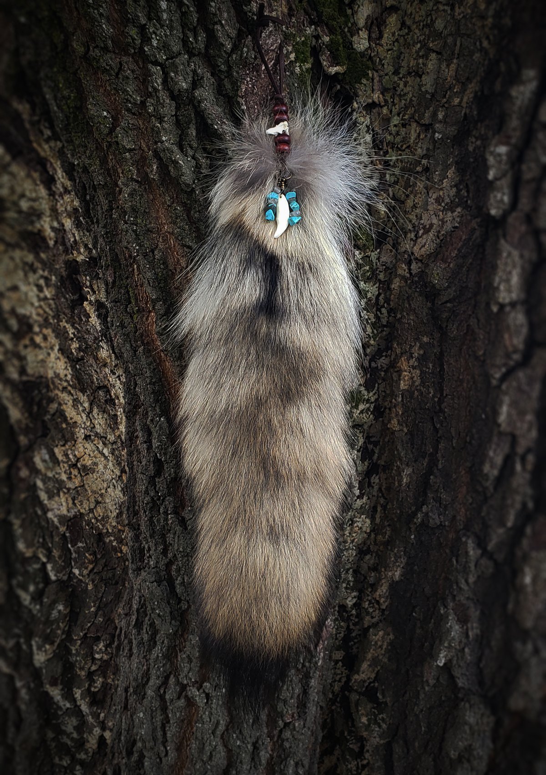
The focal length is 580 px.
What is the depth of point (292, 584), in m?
0.317
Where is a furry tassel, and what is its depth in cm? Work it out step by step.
Location: (270, 392)
Edge pixels: (251, 690), (297, 113)
Size in pixels = √((297 − 251)² + (690 − 113)²) = 579 px
Real size ≈ 32.5 cm
Distance = focal length × real size ÷ size in pixels = 580 × 32.5 ÷ 579 = 32.6 cm
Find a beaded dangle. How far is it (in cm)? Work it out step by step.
Location: (281, 134)
Edge pixels: (262, 4), (283, 232)
Size in pixels = √((283 − 262)² + (232 − 4)²) = 229 px
Real size ≈ 12.8 cm
Distance = focal length × real size ÷ size in pixels = 580 × 12.8 ÷ 229 = 32.4 cm
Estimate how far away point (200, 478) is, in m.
0.334
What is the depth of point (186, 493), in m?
0.347
